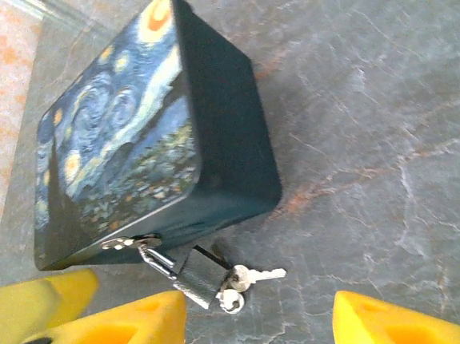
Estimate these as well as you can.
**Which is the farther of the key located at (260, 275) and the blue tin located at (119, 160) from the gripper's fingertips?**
blue tin

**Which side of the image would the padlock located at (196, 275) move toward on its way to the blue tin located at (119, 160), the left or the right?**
left

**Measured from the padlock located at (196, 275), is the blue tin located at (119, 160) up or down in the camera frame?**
up

